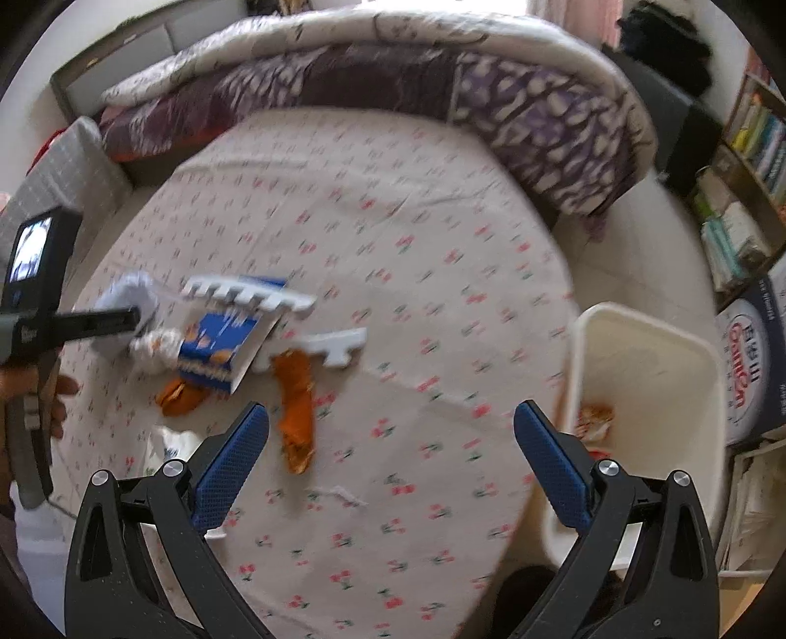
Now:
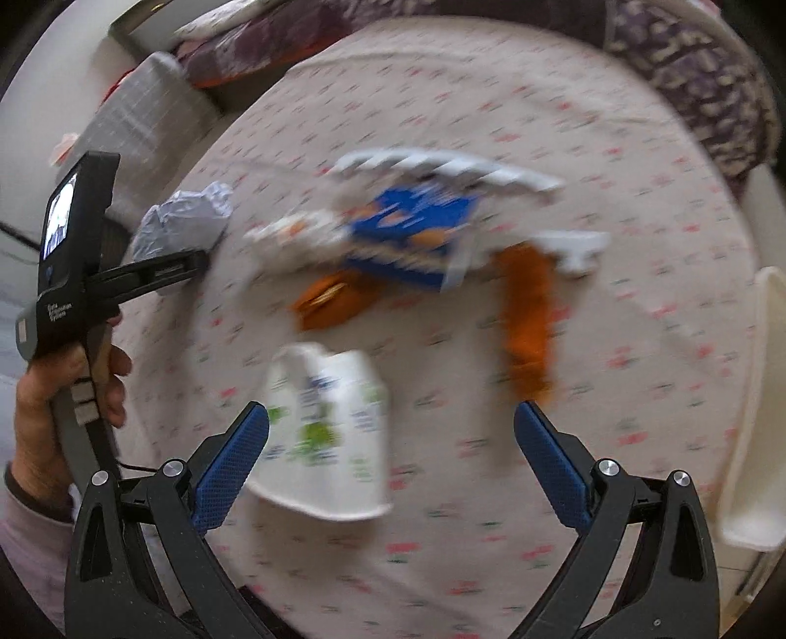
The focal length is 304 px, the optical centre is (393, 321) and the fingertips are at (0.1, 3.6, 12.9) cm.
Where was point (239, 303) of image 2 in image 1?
[131, 394]
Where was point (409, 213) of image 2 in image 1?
[215, 336]
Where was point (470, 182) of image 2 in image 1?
[255, 306]
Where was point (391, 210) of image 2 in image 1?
[203, 335]
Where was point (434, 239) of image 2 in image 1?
[223, 357]
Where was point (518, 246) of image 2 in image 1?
[286, 353]
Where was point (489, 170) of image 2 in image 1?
[265, 297]
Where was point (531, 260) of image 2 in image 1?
[292, 363]
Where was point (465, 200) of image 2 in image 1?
[252, 321]
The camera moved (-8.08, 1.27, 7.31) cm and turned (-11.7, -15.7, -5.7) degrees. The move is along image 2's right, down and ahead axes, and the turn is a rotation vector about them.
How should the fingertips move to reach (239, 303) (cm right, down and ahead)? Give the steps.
In image 1: (131, 394)
Lens distortion: too large to triangulate
Depth by eye ≈ 21.3 cm
Right of the camera ≈ -11.9 cm
Down from the camera ≈ -1.5 cm
From the fingertips = (right, down, depth) − fingertips = (-11.9, -1.5, 21.3) − (0.1, 3.6, 12.9) = (-12.0, -5.1, 8.4) cm
Between the fingers? no
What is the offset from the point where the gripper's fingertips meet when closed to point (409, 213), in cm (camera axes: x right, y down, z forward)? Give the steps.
In image 1: (215, 336)
Lens distortion: too large to triangulate
Depth by eye ≈ 14.6 cm
Right of the camera ≈ 0.8 cm
Down from the camera ≈ -5.4 cm
From the fingertips = (right, down, depth) − fingertips = (0.8, -5.4, 14.6) − (0.1, 3.6, 12.9) = (0.7, -9.0, 1.7) cm
Between the fingers? no
